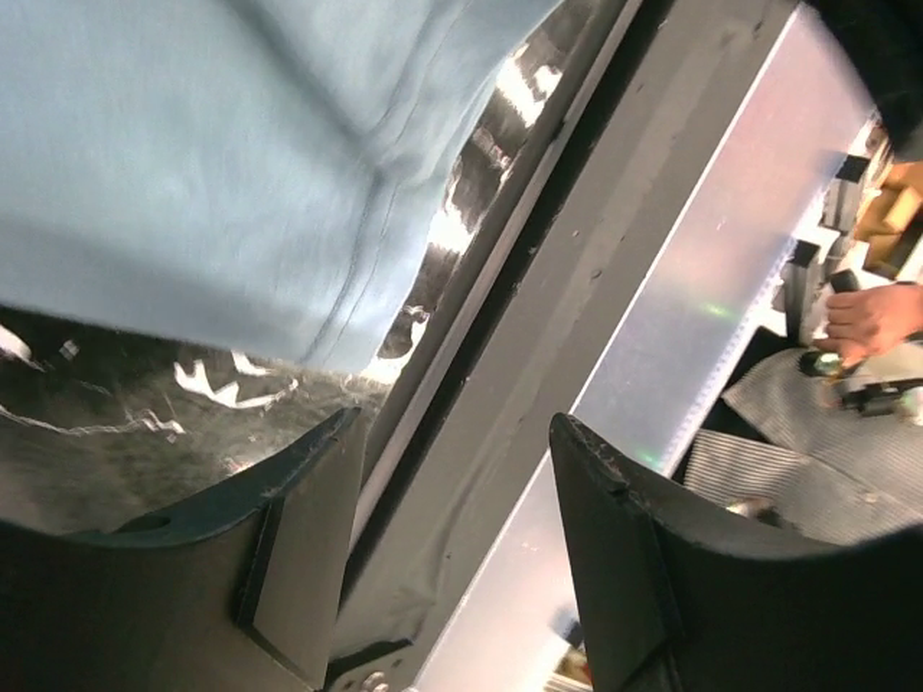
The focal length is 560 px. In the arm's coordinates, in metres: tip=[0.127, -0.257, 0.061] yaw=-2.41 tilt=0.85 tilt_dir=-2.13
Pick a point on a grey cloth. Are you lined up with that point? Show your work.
Grey cloth: at (225, 166)
Spot straight below the gripper: (358, 359)
Gap right in the image ≈ -0.021 m
Gap up in the image ≈ 0.060 m
Image right, in the arm's axes = (cos(yaw), sin(yaw)) = (cos(-2.41), sin(-2.41)) = (-0.744, -0.668)
Image up, in the arm's axes = (-sin(yaw), cos(yaw)) = (0.668, -0.744)
Move = gap right · image right + gap up · image up = -0.021 · (-0.744, -0.668) + 0.060 · (0.668, -0.744) = (0.056, -0.031) m
Goal = tip + move = (0.127, -0.257) + (0.056, -0.031) = (0.183, -0.288) m
Length of the move = √(0.056² + (-0.031)²) = 0.064 m
Lined up (within 0.02 m)? 0.064 ≥ 0.02, so no
